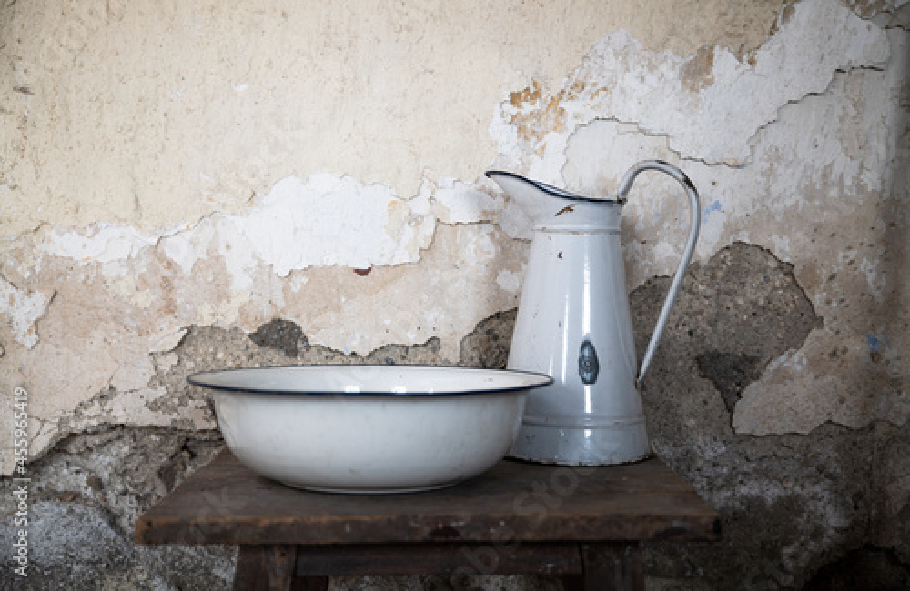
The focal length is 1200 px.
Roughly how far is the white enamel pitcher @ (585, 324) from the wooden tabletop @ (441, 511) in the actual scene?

0.34 metres

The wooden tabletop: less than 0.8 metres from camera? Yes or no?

no

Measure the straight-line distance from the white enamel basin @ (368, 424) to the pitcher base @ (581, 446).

0.32 metres

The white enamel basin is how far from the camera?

1.24 metres

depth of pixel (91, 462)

1.67 metres

